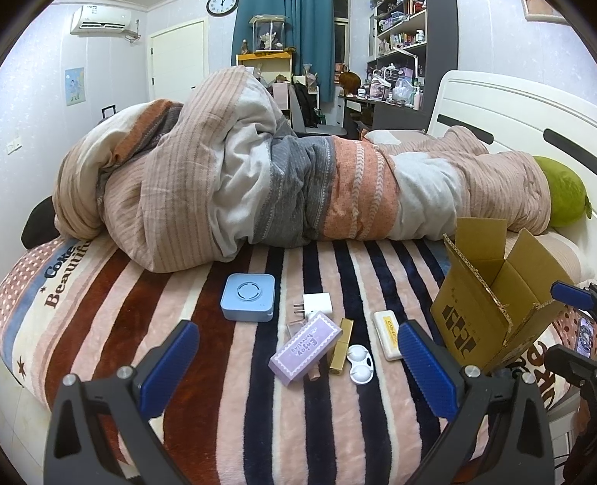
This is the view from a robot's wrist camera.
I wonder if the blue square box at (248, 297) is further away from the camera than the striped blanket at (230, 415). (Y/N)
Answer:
Y
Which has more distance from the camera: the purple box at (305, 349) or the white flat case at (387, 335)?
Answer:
The white flat case
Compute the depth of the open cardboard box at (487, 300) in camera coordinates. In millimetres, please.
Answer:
Approximately 185 mm
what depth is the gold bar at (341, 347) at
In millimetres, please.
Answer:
Approximately 293 mm
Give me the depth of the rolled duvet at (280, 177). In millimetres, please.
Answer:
Approximately 351 mm
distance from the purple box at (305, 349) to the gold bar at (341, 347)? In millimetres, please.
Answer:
Approximately 64 mm
